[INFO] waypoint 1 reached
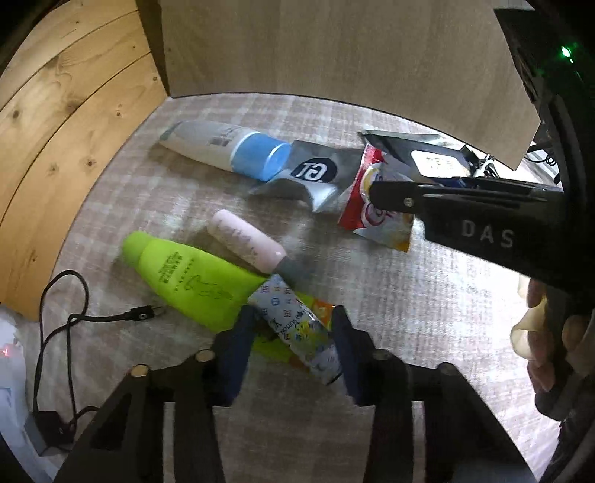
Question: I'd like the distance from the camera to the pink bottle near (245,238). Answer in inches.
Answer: Approx. 5.5 inches

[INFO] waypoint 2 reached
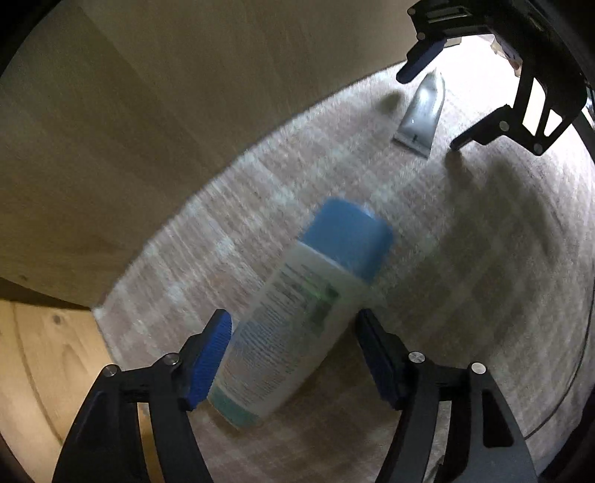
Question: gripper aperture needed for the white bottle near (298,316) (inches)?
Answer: Approx. 1.8 inches

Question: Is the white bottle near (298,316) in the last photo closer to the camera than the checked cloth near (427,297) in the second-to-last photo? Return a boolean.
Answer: True

